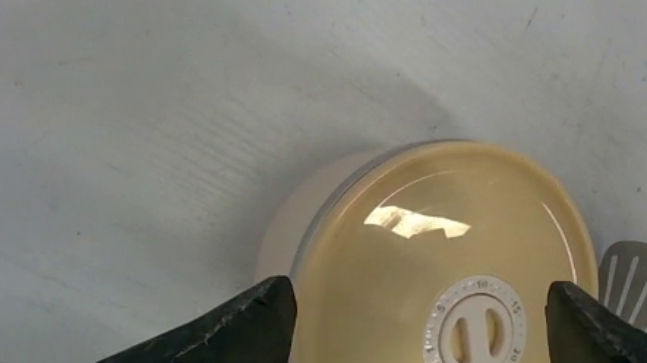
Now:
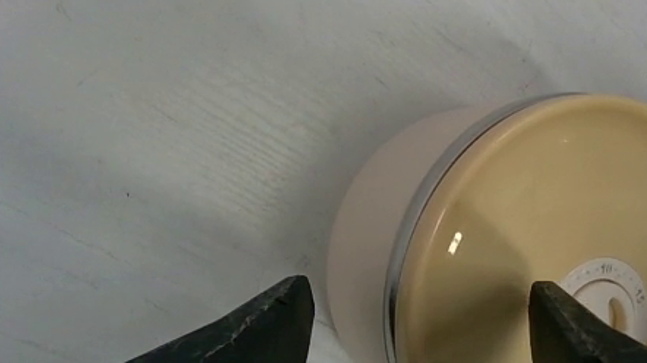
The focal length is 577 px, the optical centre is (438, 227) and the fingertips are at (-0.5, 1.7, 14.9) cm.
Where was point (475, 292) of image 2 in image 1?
[361, 305]
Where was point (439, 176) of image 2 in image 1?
[327, 210]
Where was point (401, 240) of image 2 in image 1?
[298, 264]
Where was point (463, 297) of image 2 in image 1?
[350, 310]
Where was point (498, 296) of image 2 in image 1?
[383, 310]
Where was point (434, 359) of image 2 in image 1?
[323, 361]
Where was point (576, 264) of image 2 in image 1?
[453, 281]
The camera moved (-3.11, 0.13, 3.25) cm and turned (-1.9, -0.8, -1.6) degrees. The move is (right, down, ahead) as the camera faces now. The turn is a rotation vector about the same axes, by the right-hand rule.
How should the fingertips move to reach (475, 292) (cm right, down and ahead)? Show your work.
Same point in image 1: (361, 305)
Lens distortion: small
Without the rotation = (361, 305) rotated by (1.9, 0.8, 1.6) degrees = (368, 283)
Parallax in x = 368 - 475 = -107 px
Pixels from centre = 368 - 438 = -70 px
Depth = (focal length · move right - pixels from centre · move ahead) / parallax = (577 · (-3.11) - (-70) · 3.25) / (-107) = (-1794.47 - (-227.5)) / (-107) = -1566.97 / (-107) = 14.6 cm
Right of the camera = (x - centre x) · depth / focal length = (475 - 438) · 14.6 / 577 = 0.9 cm
Down from the camera = (y - centre y) · depth / focal length = (292 - 227) · 14.6 / 577 = 1.6 cm
From the fingertips = (right, down, depth) - fingertips = (0.9, 1.6, 14.6) - (-0.5, 1.7, 14.9) = (1.4, -0.1, -0.3) cm
Would the fingertips close on that exact spot? yes
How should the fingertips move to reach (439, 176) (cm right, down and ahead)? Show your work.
Same point in image 1: (327, 210)
Lens distortion: small
Without the rotation = (327, 210) rotated by (1.9, 0.8, 1.6) degrees = (336, 188)
Parallax in x = 336 - 439 = -103 px
Pixels from centre = 336 - 438 = -102 px
Depth = (focal length · move right - pixels from centre · move ahead) / parallax = (577 · (-3.11) - (-102) · 3.25) / (-103) = (-1794.47 - (-331.5)) / (-103) = -1462.97 / (-103) = 14.2 cm
Right of the camera = (x - centre x) · depth / focal length = (439 - 438) · 14.2 / 577 = 0.0 cm
Down from the camera = (y - centre y) · depth / focal length = (176 - 227) · 14.2 / 577 = -1.3 cm
From the fingertips = (right, down, depth) - fingertips = (0.0, -1.3, 14.2) - (-0.5, 1.7, 14.9) = (0.5, -3.0, -0.7) cm
Would the fingertips close on that exact spot? no
